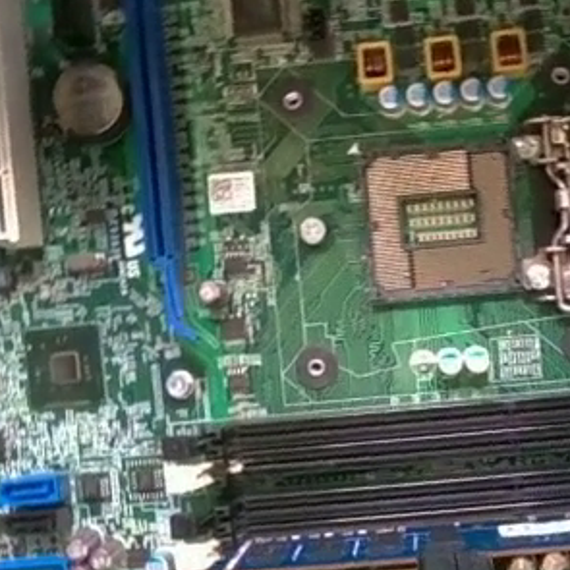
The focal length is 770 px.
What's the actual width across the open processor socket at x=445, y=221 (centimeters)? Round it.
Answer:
4 cm
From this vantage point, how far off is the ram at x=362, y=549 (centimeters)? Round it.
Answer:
20 cm
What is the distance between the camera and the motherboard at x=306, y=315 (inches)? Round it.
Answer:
8 in
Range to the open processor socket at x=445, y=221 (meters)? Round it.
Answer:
0.21 m
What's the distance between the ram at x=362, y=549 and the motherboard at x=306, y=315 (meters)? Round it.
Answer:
0.07 m
